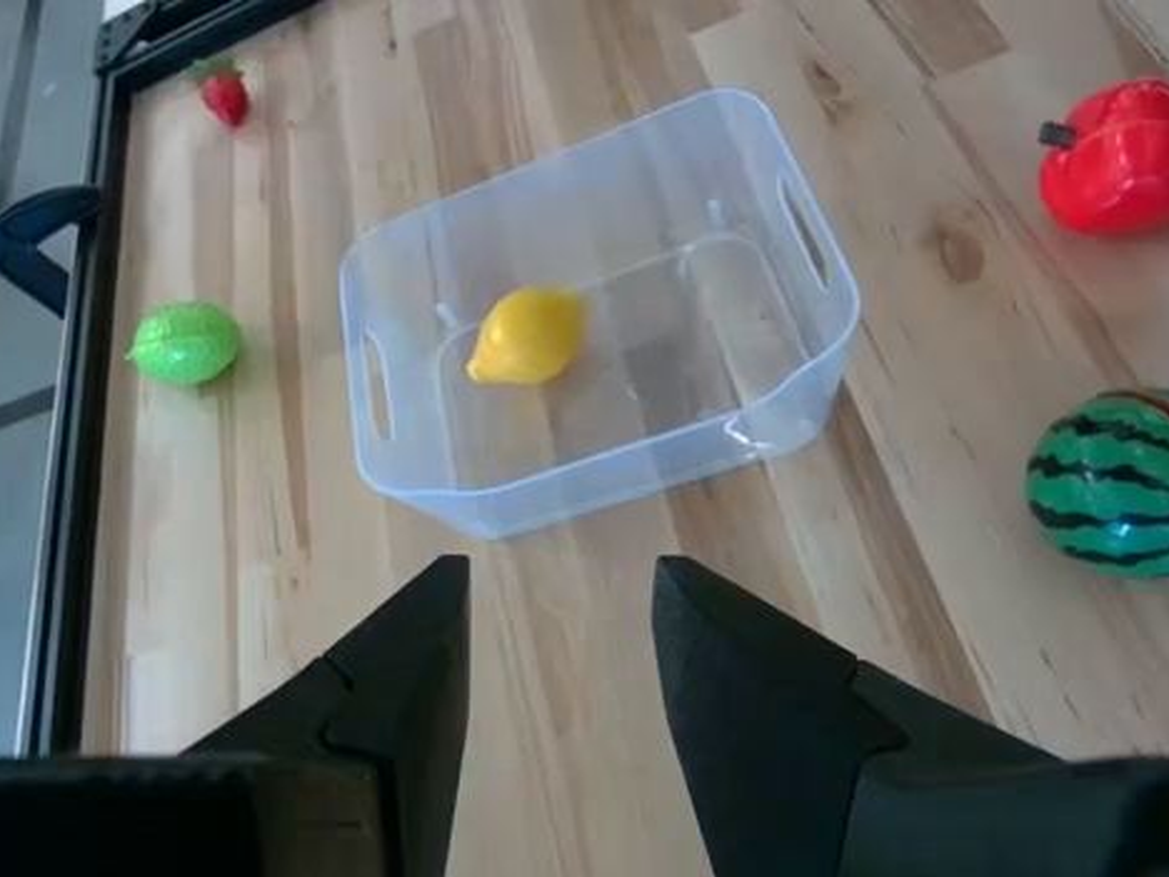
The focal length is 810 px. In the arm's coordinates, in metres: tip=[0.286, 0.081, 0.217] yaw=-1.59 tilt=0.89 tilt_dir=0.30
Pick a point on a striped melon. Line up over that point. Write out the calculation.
Striped melon: at (1142, 473)
Where the gripper would land: (757, 772)
Error right in the picture ≈ 0.133 m
Error up in the picture ≈ 0.076 m
Picture right, in the arm's axes = (cos(yaw), sin(yaw)) = (cos(-1.59), sin(-1.59)) = (-0.019, -1.000)
Picture up, in the arm's axes = (-sin(yaw), cos(yaw)) = (1.000, -0.019)
Move = error right × picture right + error up × picture up = 0.133 × (-0.019, -1.000) + 0.076 × (1.000, -0.019) = (0.073, -0.134) m
New position = tip + move = (0.286, 0.081) + (0.073, -0.134) = (0.359, -0.053) m
Length of the move = √(0.073² + (-0.134)²) = 0.153 m
Lined up already (within 0.02 m)? 0.153 ≥ 0.02, so no
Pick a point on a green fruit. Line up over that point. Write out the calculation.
Green fruit: at (188, 333)
Where the gripper would land: (757, 772)
Error right in the picture ≈ -0.268 m
Error up in the picture ≈ 0.237 m
Picture right, in the arm's axes = (cos(yaw), sin(yaw)) = (cos(-1.59), sin(-1.59)) = (-0.019, -1.000)
Picture up, in the arm's axes = (-sin(yaw), cos(yaw)) = (1.000, -0.019)
Move = error right × picture right + error up × picture up = -0.268 × (-0.019, -1.000) + 0.237 × (1.000, -0.019) = (0.242, 0.263) m
New position = tip + move = (0.286, 0.081) + (0.242, 0.263) = (0.528, 0.344) m
Length of the move = √(0.242² + 0.263²) = 0.357 m
Lined up already (within 0.02 m)? 0.357 ≥ 0.02, so no
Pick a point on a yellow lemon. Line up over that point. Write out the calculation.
Yellow lemon: at (533, 328)
Where the gripper would land: (757, 772)
Error right in the picture ≈ -0.070 m
Error up in the picture ≈ 0.194 m
Picture right, in the arm's axes = (cos(yaw), sin(yaw)) = (cos(-1.59), sin(-1.59)) = (-0.019, -1.000)
Picture up, in the arm's axes = (-sin(yaw), cos(yaw)) = (1.000, -0.019)
Move = error right × picture right + error up × picture up = -0.070 × (-0.019, -1.000) + 0.194 × (1.000, -0.019) = (0.195, 0.066) m
New position = tip + move = (0.286, 0.081) + (0.195, 0.066) = (0.481, 0.147) m
Length of the move = √(0.195² + 0.066²) = 0.206 m
Lined up already (within 0.02 m)? 0.206 ≥ 0.02, so no
